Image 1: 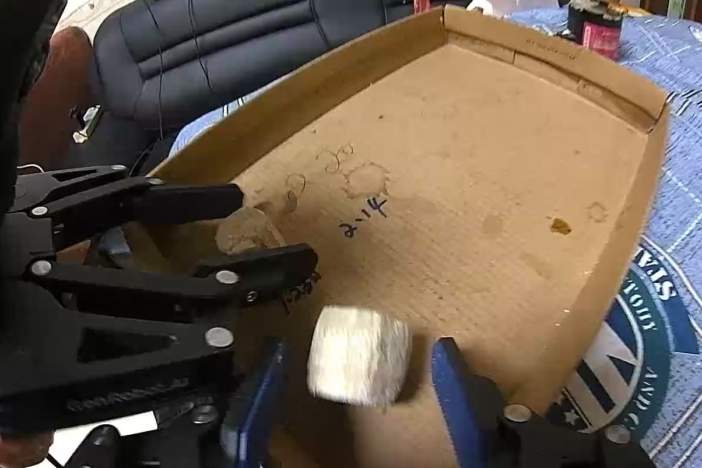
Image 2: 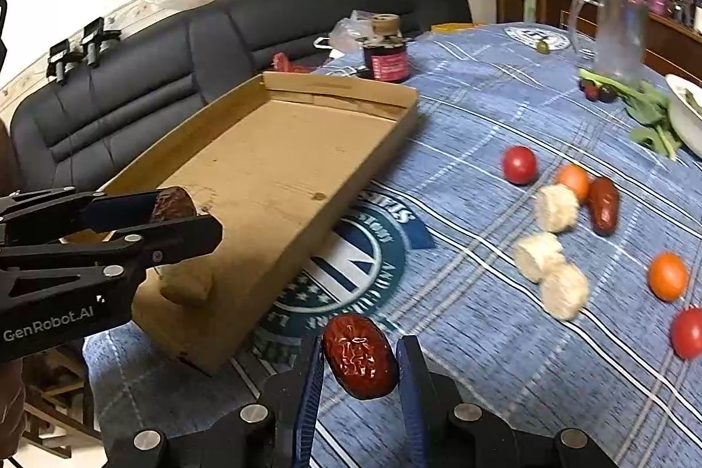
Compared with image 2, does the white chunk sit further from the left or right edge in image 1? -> Right.
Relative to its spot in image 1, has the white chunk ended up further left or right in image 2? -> Right.
